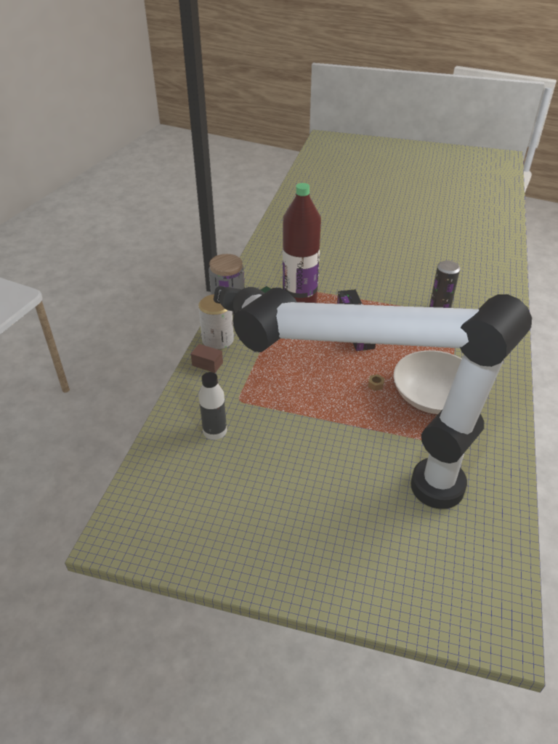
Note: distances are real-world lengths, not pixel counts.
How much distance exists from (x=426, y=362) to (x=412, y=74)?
4.257 ft

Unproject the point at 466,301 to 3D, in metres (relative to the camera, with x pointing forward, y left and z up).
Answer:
(1.603, -0.476, 0.178)

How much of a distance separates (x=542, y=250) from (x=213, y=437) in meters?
2.57

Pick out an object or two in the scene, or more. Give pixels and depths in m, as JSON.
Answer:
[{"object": "can", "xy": [445, 284], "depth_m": 1.487}, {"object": "bowl", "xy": [426, 378], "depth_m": 1.386}]

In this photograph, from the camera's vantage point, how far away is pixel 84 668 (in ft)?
5.57

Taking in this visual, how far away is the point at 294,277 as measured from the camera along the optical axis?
59.50 inches

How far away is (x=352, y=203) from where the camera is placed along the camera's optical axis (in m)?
1.99

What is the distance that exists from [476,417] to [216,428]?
0.50m

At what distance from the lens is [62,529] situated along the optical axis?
201.5 centimetres

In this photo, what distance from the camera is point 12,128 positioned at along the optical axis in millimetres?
3306

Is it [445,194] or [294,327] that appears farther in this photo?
[445,194]

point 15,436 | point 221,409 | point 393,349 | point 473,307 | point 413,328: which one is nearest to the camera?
point 413,328

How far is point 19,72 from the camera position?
10.645 ft

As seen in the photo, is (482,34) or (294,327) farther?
(482,34)

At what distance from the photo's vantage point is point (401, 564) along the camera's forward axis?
1.06 meters

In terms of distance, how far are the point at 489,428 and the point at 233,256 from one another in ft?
2.32

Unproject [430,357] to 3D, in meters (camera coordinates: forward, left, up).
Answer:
(1.391, -0.333, 0.033)

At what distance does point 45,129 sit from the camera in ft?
11.52
